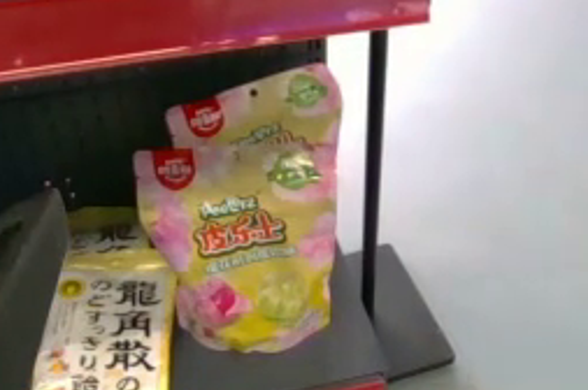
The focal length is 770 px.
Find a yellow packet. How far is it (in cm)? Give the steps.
Position in the image: (235, 200)
Edges: (161, 251), (333, 246)
Span in the image = √((333 - 161)² + (251 - 246)²) = 172 px
True span ≈ 15.3 cm
Depth = focal length · true span / span in the image = 770 · 15.3 / 172 = 68.5 cm
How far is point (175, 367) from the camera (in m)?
0.729
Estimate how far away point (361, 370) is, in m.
0.731
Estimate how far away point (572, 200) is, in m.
1.709
